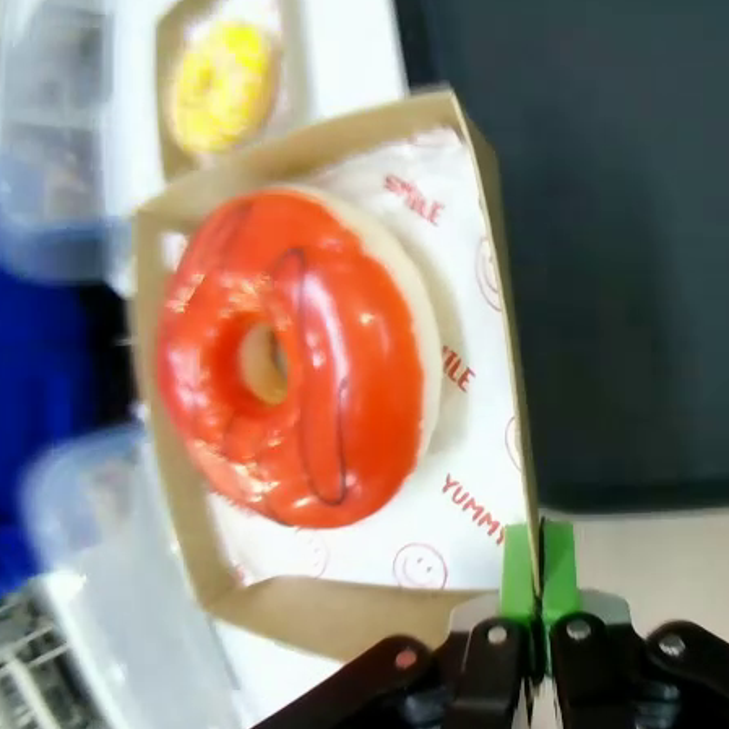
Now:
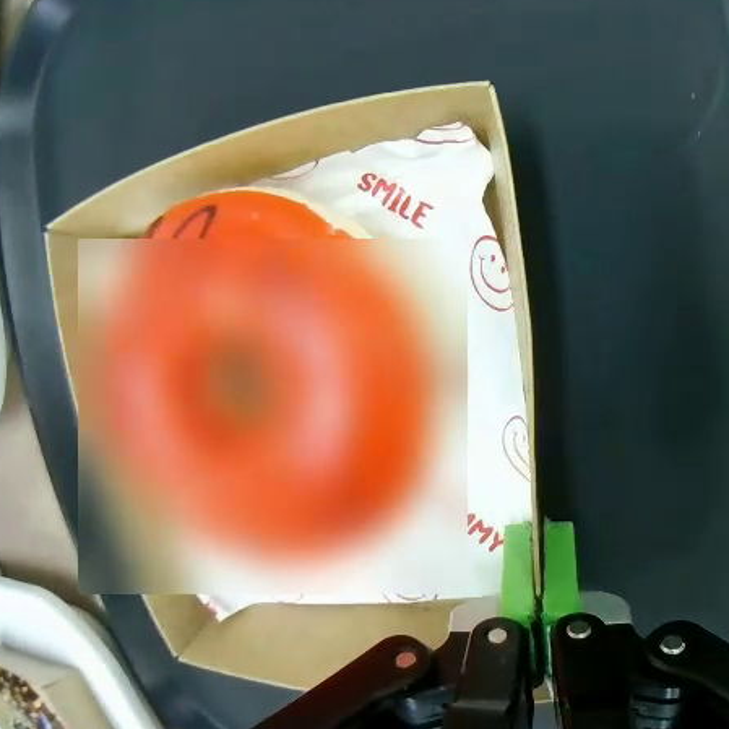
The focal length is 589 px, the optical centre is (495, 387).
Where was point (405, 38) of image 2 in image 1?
out of view
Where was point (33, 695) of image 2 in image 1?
hidden
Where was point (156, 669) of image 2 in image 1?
hidden
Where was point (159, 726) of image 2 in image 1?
hidden
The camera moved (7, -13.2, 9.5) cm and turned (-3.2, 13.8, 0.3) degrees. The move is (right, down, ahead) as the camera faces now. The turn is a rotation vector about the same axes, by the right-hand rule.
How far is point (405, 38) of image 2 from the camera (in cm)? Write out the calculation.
Match in image 1: out of view, so can't triangulate
Estimated depth ≈ 13.5 cm
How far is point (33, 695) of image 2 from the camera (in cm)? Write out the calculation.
Match in image 1: hidden, so can't triangulate
Estimated depth ≈ 21.6 cm
